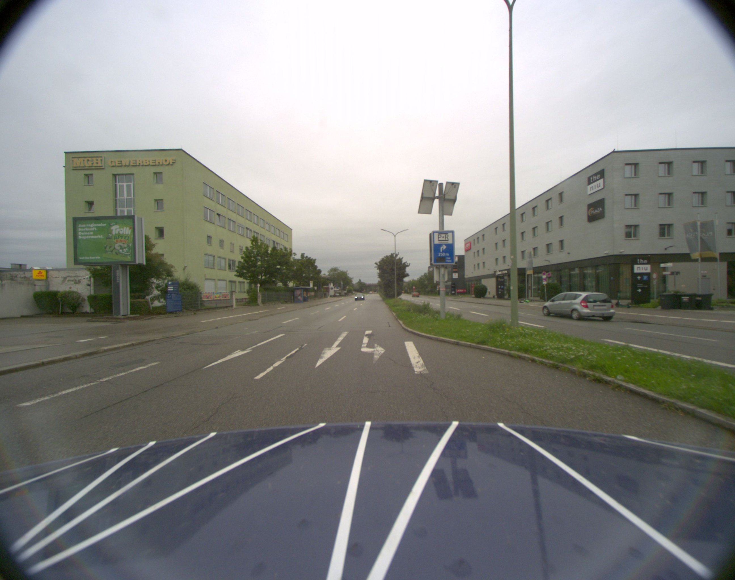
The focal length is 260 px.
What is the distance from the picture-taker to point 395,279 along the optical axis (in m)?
43.2

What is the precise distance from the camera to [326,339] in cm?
948

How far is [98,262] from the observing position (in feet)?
49.0

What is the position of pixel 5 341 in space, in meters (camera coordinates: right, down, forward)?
(-12.95, 1.75, 9.20)

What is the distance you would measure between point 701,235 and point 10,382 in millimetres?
37603

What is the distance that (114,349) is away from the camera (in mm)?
8556

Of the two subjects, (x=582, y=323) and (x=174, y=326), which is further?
(x=174, y=326)

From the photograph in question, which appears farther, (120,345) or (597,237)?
(597,237)

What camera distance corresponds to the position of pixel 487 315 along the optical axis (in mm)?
16801

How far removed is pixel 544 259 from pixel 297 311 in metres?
35.2

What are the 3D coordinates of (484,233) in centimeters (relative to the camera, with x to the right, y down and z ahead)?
(2609, -1352, 5842)

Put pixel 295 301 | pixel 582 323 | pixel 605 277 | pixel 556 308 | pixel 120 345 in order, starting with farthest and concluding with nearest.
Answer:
1. pixel 605 277
2. pixel 295 301
3. pixel 556 308
4. pixel 582 323
5. pixel 120 345

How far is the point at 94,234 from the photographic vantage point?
48.9 ft

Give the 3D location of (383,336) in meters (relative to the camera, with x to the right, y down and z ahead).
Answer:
(0.54, 1.58, 9.42)

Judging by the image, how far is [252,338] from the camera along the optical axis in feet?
34.4

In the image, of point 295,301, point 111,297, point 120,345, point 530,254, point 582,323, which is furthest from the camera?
point 295,301

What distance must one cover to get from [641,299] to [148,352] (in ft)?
95.7

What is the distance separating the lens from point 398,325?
12.0m

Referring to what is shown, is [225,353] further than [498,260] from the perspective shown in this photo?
No

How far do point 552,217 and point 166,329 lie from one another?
4374 centimetres

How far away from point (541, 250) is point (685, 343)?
34889 millimetres

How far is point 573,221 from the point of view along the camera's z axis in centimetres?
3169

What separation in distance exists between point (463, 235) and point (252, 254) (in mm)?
27078
